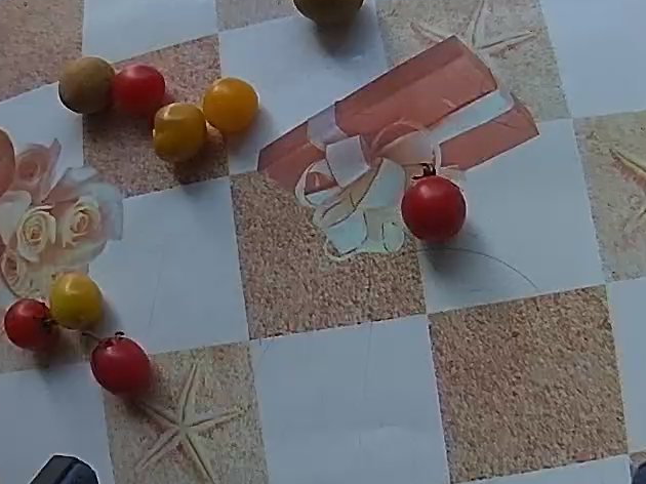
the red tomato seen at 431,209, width 2.3 centimeters
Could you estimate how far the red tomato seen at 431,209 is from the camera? 21.4 centimeters
